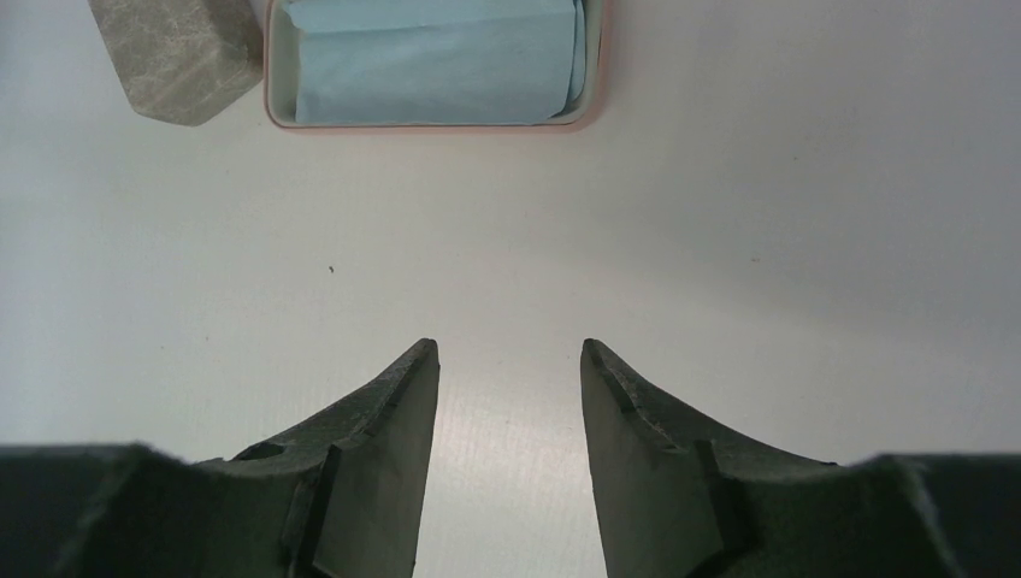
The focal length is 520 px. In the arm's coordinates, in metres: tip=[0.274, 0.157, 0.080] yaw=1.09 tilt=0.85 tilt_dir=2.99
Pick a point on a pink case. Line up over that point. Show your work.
Pink case: pixel (583, 108)
Spot straight below the gripper: (571, 312)
Error right in the picture ≈ 0.006 m
Error up in the picture ≈ 0.081 m
Picture right, in the arm's axes = (cos(yaw), sin(yaw)) = (cos(1.09), sin(1.09)) = (0.462, 0.887)
Picture up, in the arm's axes = (-sin(yaw), cos(yaw)) = (-0.887, 0.462)
Move = error right * picture right + error up * picture up = 0.006 * (0.462, 0.887) + 0.081 * (-0.887, 0.462) = (-0.069, 0.043) m
Target = tip + move = (0.274, 0.157) + (-0.069, 0.043) = (0.205, 0.200) m
Length of the move = sqrt((-0.069)^2 + 0.043^2) = 0.081 m
Lined up already (within 0.02 m)? 0.081 >= 0.02, so no
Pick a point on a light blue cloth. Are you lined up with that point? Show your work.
Light blue cloth: pixel (409, 60)
Spot straight below the gripper: (571, 312)
Error right in the picture ≈ -0.074 m
Error up in the picture ≈ 0.110 m
Picture right, in the arm's axes = (cos(yaw), sin(yaw)) = (cos(1.09), sin(1.09)) = (0.462, 0.887)
Picture up, in the arm's axes = (-sin(yaw), cos(yaw)) = (-0.887, 0.462)
Move = error right * picture right + error up * picture up = -0.074 * (0.462, 0.887) + 0.110 * (-0.887, 0.462) = (-0.132, -0.015) m
Target = tip + move = (0.274, 0.157) + (-0.132, -0.015) = (0.142, 0.142) m
Length of the move = sqrt((-0.132)^2 + (-0.015)^2) = 0.133 m
Lined up (within 0.02 m)? 0.133 >= 0.02, so no
